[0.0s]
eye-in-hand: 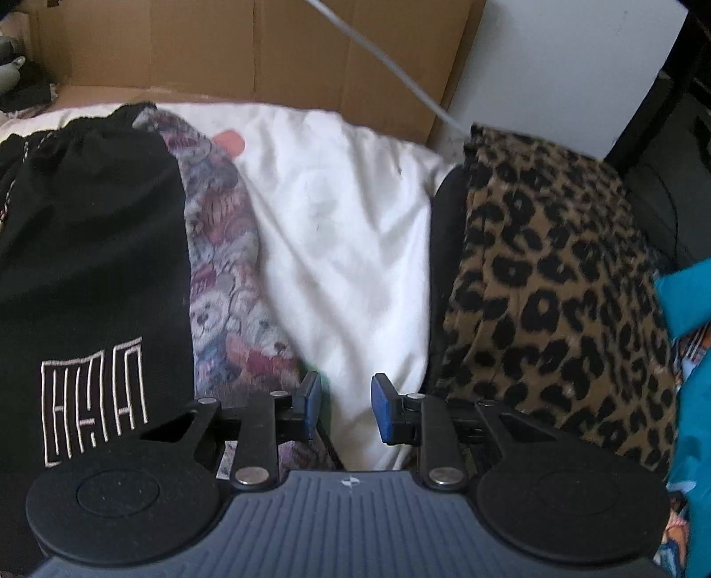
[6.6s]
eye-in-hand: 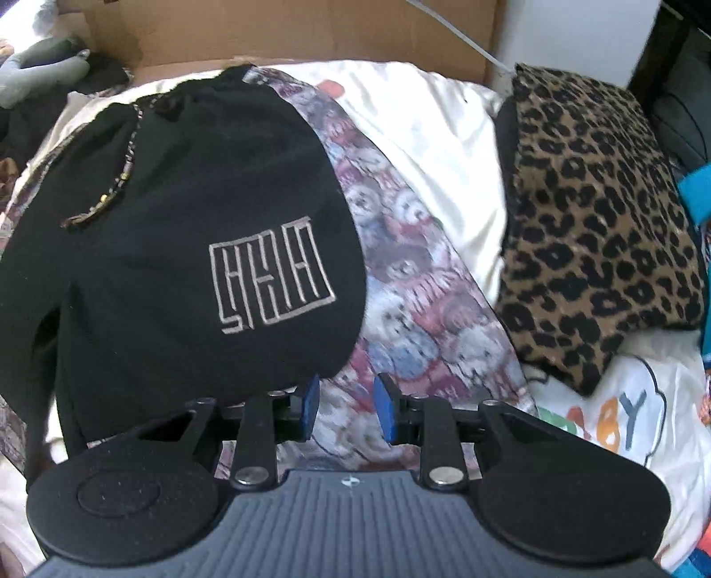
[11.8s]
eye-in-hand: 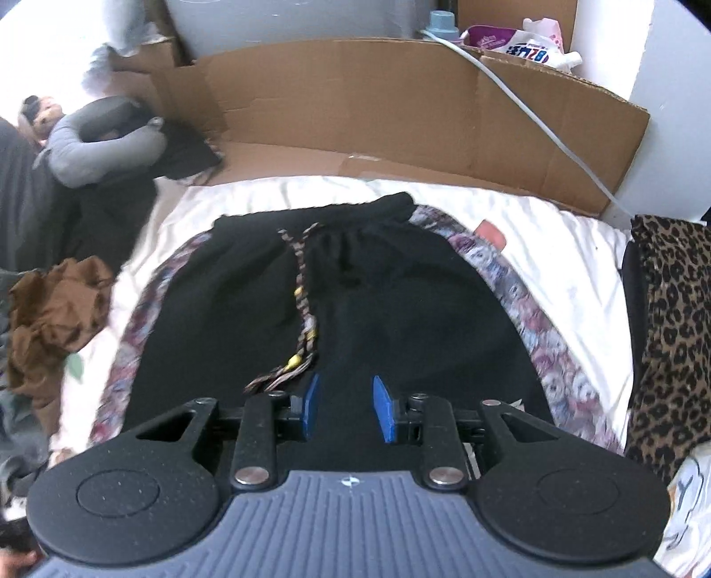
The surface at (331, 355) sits 0.37 meters from the camera.
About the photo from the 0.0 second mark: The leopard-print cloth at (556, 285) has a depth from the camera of 0.16 meters.
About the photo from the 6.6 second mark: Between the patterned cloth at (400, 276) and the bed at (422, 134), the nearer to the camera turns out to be the patterned cloth.
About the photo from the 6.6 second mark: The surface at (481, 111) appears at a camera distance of 0.33 meters.
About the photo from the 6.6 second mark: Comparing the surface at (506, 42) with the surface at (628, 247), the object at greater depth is the surface at (506, 42).
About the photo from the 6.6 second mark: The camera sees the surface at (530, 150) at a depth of 0.22 meters.
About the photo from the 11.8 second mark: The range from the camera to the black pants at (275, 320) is 0.39 meters.
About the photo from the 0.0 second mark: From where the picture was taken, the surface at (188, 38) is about 0.31 meters away.
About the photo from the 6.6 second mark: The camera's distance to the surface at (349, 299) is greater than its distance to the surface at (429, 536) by 0.19 meters.
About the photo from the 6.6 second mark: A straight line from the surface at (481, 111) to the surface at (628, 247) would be 0.24 meters long.
